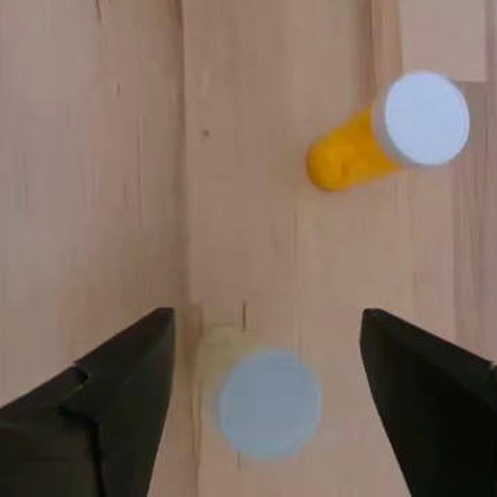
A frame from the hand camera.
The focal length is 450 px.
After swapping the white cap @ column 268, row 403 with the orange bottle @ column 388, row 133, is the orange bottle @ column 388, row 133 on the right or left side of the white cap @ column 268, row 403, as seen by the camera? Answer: left
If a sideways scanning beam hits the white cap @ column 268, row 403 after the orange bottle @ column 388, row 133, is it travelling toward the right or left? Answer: left
